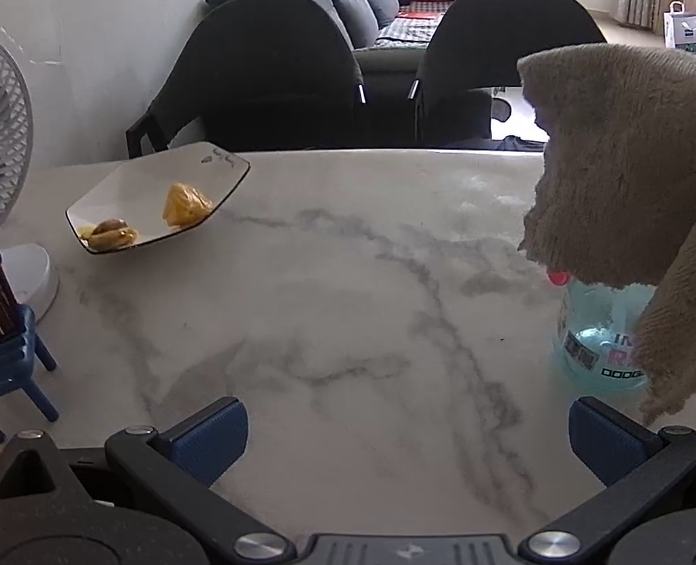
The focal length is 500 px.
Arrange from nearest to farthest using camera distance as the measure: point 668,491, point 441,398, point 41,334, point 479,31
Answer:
point 668,491 → point 441,398 → point 41,334 → point 479,31

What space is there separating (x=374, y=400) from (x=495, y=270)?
13.4cm

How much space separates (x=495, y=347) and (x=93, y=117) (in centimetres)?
92.1

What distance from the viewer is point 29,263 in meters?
0.392

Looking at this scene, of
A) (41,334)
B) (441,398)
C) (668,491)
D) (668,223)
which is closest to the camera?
(668,491)

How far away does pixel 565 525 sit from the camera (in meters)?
0.061

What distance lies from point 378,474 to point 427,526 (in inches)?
1.48

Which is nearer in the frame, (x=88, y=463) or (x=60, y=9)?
(x=88, y=463)

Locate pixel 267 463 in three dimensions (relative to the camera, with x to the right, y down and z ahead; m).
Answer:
(-0.044, 0.095, 0.251)

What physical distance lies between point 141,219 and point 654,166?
0.405m

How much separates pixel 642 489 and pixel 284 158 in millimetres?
479

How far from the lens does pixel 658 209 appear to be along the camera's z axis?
0.541 ft

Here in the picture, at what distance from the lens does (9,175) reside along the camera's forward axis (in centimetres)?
32.4

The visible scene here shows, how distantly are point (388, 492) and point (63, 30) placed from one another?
93.4 centimetres

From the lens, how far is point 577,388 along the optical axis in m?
0.259

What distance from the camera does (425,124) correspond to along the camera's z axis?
100.4cm

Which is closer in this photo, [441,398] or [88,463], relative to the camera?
[88,463]

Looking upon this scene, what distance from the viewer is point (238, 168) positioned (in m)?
0.454

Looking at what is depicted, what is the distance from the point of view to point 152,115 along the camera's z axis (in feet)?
3.279

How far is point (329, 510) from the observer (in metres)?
0.227

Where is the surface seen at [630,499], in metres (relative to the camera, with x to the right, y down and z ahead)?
(0.044, 0.035, 0.064)

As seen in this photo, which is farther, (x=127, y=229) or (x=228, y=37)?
(x=228, y=37)

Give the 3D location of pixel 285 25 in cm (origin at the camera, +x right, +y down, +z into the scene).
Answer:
(-14.6, -54.8, 97.0)
